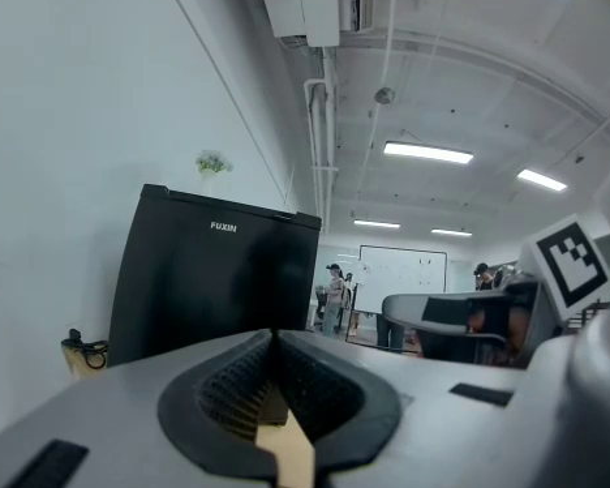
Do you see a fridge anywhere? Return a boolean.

true

